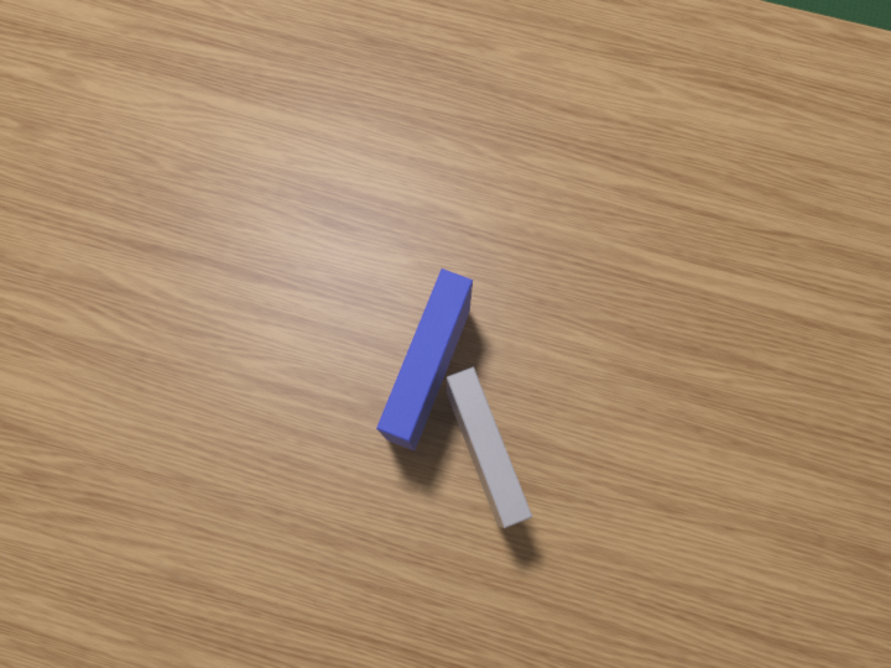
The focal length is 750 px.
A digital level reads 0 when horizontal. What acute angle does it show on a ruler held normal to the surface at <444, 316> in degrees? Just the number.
90

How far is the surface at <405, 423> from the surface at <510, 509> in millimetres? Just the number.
78

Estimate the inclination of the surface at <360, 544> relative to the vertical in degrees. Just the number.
90

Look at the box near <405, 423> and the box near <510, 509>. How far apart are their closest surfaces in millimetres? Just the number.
6

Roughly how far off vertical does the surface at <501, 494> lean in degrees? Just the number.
90

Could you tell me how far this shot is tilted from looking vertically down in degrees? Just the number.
13

